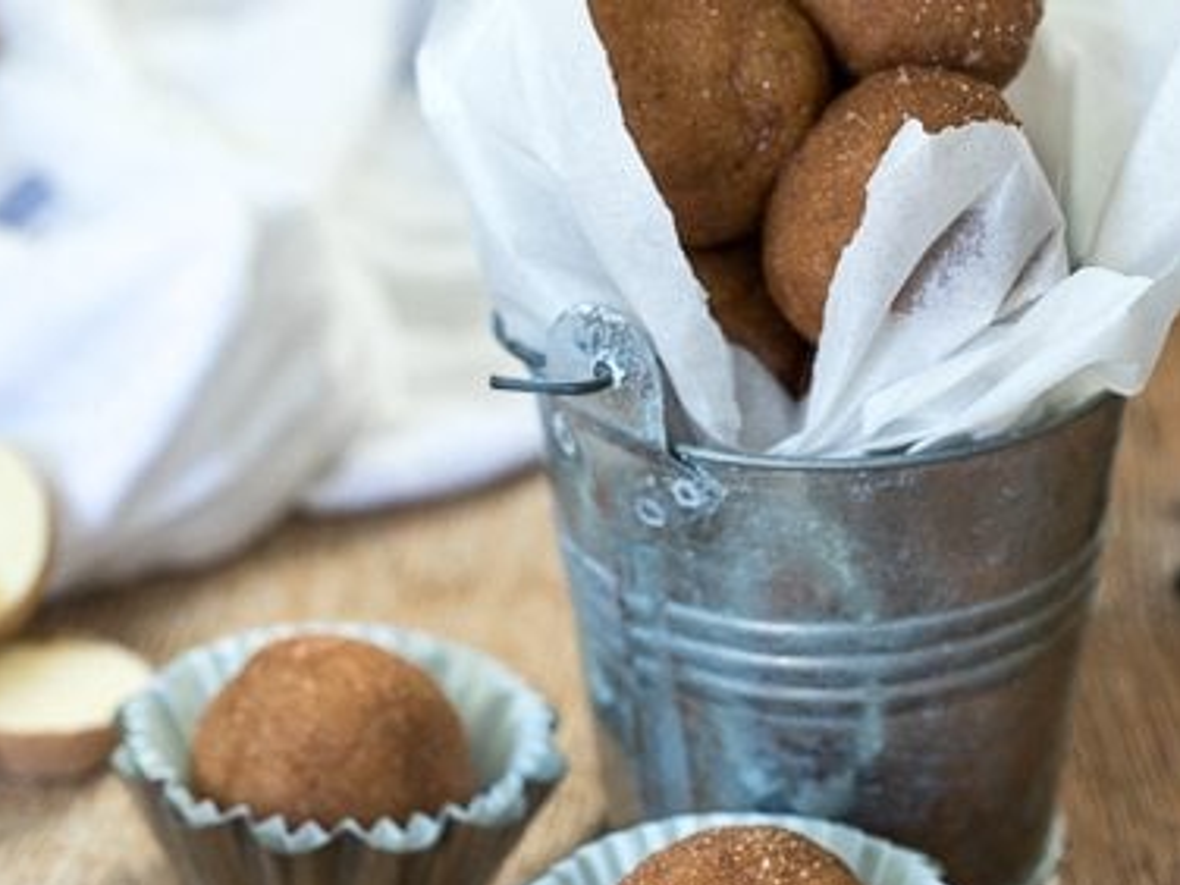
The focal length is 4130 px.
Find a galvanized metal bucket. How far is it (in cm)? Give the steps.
Pixel: (830, 616)
Edge pixels: (497, 384), (1062, 735)
Apparent size = √((1062 - 497)² + (735 - 384)²) = 665 px
Real size ≈ 10.0 cm
Distance = focal length × real size / apparent size = 4130 × 10.0 / 665 = 62.1 cm
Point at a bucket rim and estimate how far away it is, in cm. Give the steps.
Pixel: (880, 459)
Edge pixels: (604, 434), (1118, 409)
Apparent size = √((1118 - 604)² + (434 - 409)²) = 515 px
Real size ≈ 7.5 cm
Distance = focal length × real size / apparent size = 4130 × 7.5 / 515 = 60.1 cm
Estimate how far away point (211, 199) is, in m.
0.774
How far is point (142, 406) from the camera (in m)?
0.768
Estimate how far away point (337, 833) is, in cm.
63.3
